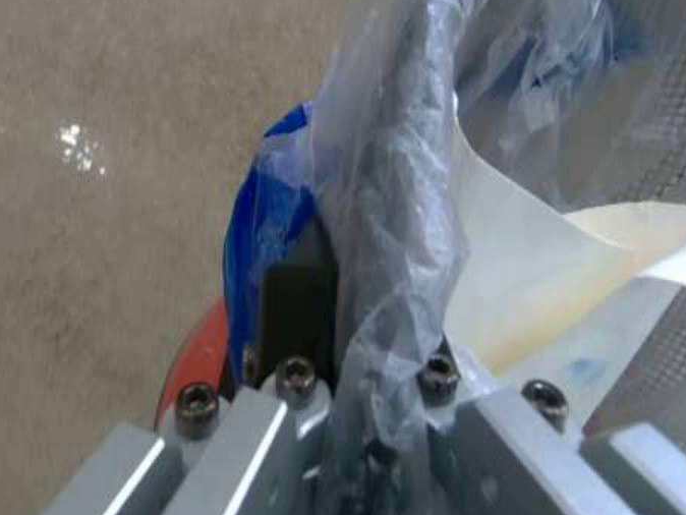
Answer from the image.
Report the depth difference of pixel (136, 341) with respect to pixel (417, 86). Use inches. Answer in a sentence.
Relative to the camera, pixel (136, 341) is deeper than pixel (417, 86) by 13.3 inches.
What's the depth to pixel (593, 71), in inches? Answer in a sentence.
The depth of pixel (593, 71) is 7.1 inches.
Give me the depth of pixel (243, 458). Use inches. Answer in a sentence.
The z-distance from the camera to pixel (243, 458) is 3.0 inches.
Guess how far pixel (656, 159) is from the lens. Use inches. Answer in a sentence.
The camera sees pixel (656, 159) at a depth of 7.6 inches.
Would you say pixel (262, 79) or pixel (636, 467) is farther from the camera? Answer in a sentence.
Of the pair pixel (262, 79) and pixel (636, 467), the one farther out is pixel (262, 79).
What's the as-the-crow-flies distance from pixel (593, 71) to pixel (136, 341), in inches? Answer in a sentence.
In the real scene, pixel (593, 71) and pixel (136, 341) are separated by 15.5 inches, point to point.
